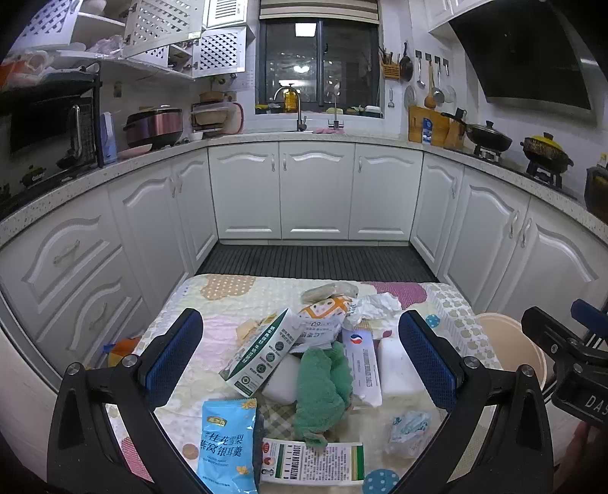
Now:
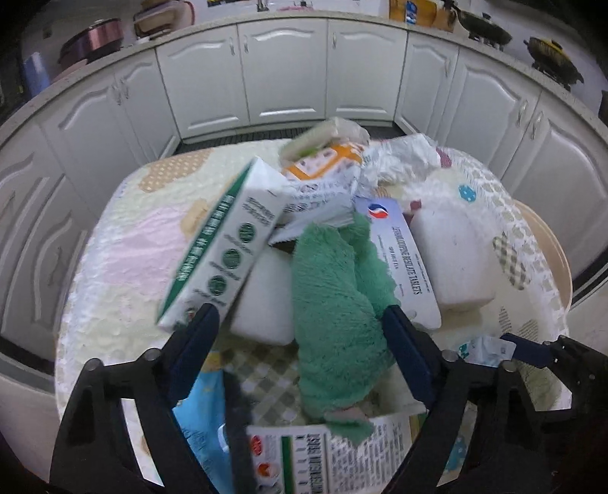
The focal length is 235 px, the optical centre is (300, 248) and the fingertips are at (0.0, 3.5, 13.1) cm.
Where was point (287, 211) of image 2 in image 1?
[302, 336]
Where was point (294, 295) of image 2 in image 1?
[298, 378]
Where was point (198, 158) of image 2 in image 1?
[246, 283]
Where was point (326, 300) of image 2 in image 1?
[311, 380]
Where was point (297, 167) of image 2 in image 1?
[311, 308]
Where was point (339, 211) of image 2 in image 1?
[326, 341]
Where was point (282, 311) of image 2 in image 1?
[291, 385]
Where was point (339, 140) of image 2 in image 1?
[337, 294]
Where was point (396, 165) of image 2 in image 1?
[372, 310]
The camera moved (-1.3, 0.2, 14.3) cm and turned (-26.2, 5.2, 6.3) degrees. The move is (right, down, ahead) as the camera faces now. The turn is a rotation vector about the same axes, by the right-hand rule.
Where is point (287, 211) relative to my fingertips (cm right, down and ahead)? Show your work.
In image 1: (302, 336)
Lens distortion: too large to triangulate
Estimated depth ~ 15.4 cm
Right of the camera = (x - centre x) * depth / focal length = (287 - 300) * 15.4 / 235 = -0.9 cm
Down from the camera = (y - centre y) * depth / focal length = (211 - 248) * 15.4 / 235 = -2.4 cm
Offset = (right, down, depth) - fingertips = (-0.9, -2.4, 15.4) - (0.0, 3.5, 13.1) = (-0.9, -5.9, 2.3) cm
If I closed now, would that point be between the fingertips? no
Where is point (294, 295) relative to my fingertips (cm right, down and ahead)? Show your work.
In image 1: (298, 378)
Lens distortion: too large to triangulate
Estimated depth ~ 11.8 cm
Right of the camera = (x - centre x) * depth / focal length = (294 - 300) * 11.8 / 235 = -0.3 cm
Down from the camera = (y - centre y) * depth / focal length = (295 - 248) * 11.8 / 235 = 2.4 cm
Offset = (right, down, depth) - fingertips = (-0.3, 2.4, 11.8) - (0.0, 3.5, 13.1) = (-0.3, -1.1, -1.3) cm
If I closed now, would that point be between the fingertips? maybe
